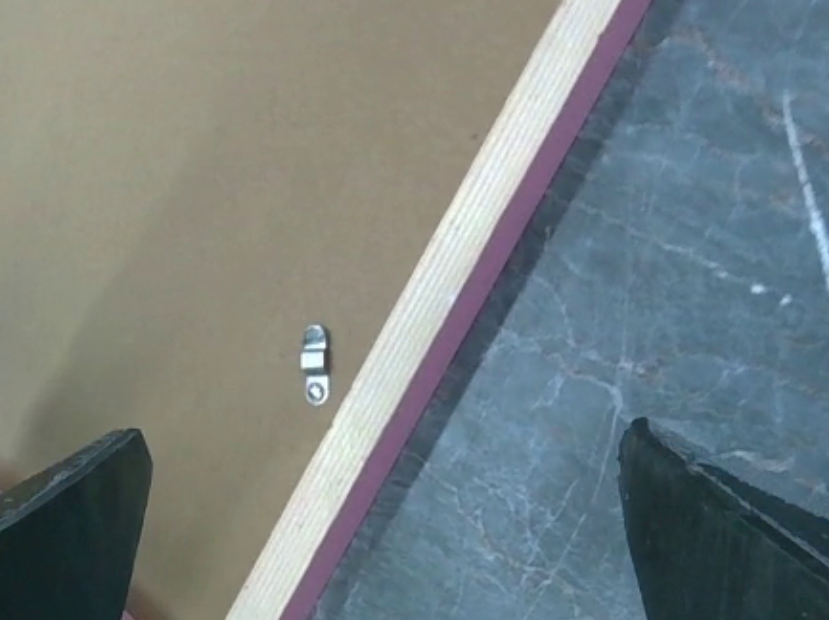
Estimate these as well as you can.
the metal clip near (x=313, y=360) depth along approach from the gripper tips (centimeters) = 8
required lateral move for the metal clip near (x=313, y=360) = left
